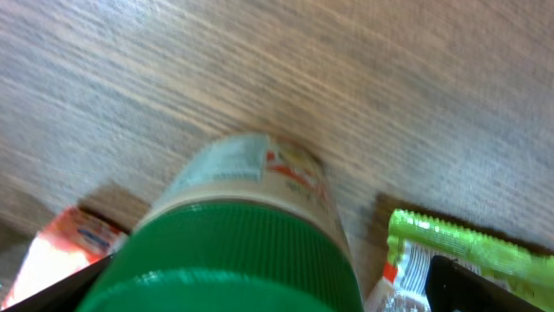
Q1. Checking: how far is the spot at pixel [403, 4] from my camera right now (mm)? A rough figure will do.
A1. 113 mm.

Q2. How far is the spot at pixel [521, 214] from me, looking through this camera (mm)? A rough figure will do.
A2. It's roughly 142 mm from the lens.

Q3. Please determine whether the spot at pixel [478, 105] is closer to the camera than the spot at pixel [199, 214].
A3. nope

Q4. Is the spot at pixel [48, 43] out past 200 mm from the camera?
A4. nope

